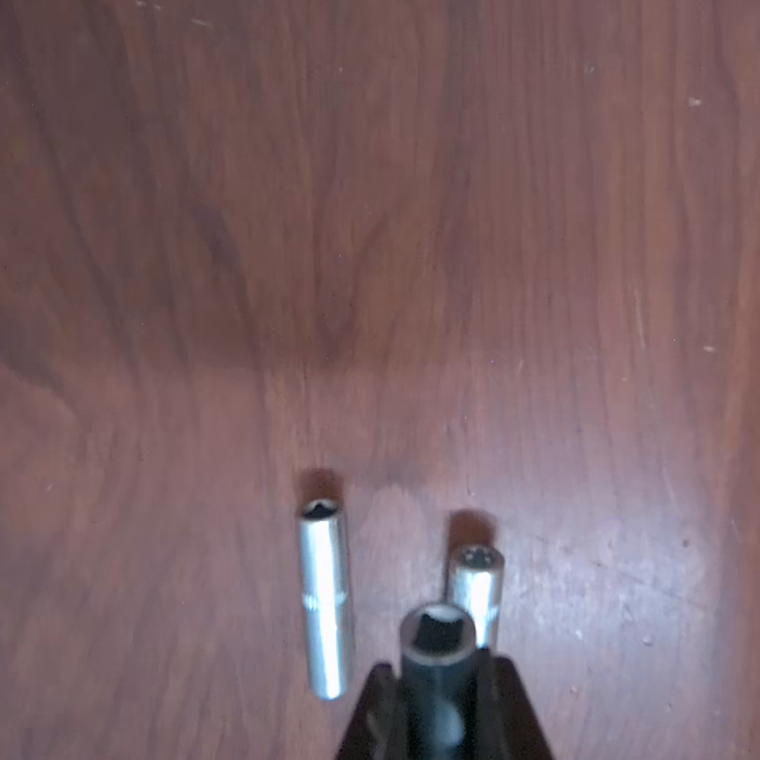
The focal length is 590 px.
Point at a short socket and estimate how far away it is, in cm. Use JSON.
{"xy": [326, 570], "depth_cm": 14.9}
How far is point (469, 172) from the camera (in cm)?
14.2
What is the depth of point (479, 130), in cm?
14.0
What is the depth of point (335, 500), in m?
0.155
